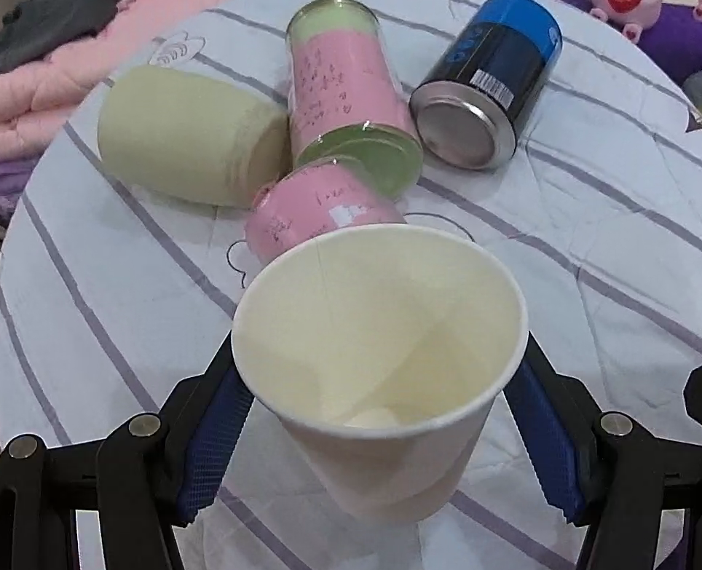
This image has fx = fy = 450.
What's the camera depth reading for the spot at pixel (168, 215) in centimeters?
Answer: 27
Depth estimate for the spot at pixel (556, 439), please. Use centimeters.
Answer: 8
Estimate the camera's range to the spot at pixel (258, 530). Use centimeters.
Answer: 18
